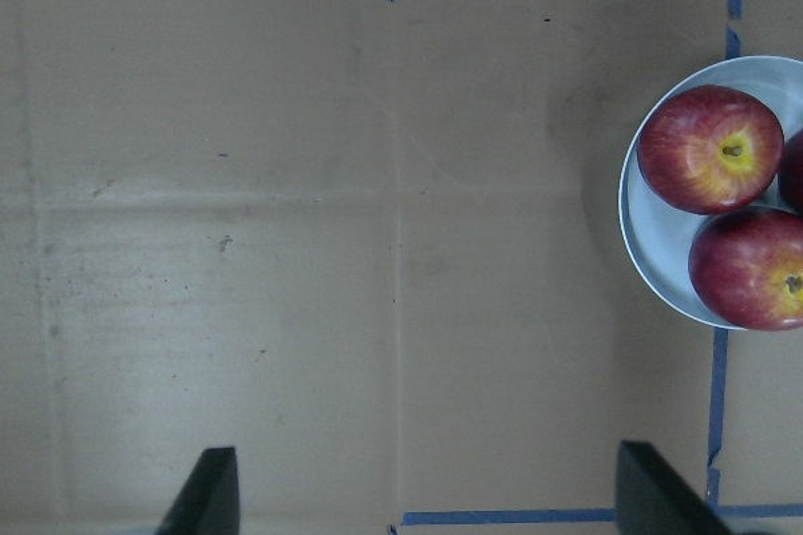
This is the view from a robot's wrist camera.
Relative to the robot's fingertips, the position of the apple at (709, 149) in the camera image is higher.
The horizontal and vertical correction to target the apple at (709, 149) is 7.0 inches right and 3.5 inches up.
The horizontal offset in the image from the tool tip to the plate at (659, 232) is 7.0 inches right.
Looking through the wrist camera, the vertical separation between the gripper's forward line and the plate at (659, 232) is 1.3 inches up.
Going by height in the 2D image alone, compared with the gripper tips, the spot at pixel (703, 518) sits lower.
